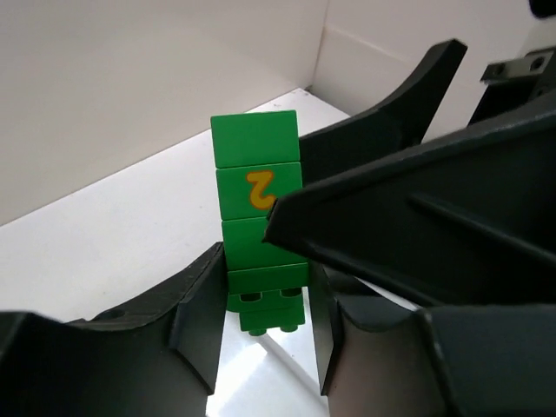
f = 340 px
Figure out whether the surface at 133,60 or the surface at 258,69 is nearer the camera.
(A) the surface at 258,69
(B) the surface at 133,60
(B) the surface at 133,60
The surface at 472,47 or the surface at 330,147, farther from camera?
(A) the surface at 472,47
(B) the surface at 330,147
(A) the surface at 472,47
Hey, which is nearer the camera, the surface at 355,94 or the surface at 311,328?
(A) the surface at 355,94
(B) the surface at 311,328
(B) the surface at 311,328
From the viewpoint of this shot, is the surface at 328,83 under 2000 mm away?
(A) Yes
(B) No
(A) Yes
